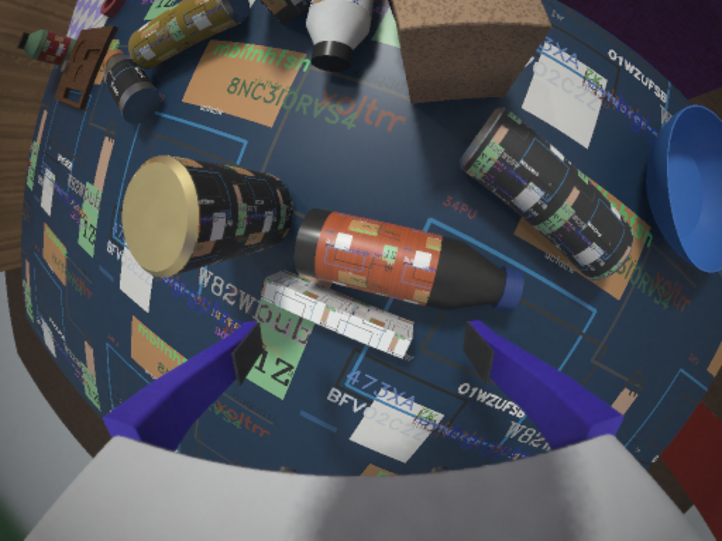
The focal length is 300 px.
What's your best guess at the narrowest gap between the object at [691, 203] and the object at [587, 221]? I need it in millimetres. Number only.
34
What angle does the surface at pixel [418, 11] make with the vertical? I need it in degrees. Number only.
90
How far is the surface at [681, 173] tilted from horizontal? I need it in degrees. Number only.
0
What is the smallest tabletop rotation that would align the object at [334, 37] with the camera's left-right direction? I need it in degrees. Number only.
82
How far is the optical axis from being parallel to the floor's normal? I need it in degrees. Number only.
16
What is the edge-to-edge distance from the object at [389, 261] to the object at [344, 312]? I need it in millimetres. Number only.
12
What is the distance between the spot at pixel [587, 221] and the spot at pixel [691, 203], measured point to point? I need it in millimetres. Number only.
175
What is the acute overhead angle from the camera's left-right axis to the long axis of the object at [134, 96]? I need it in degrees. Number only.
48
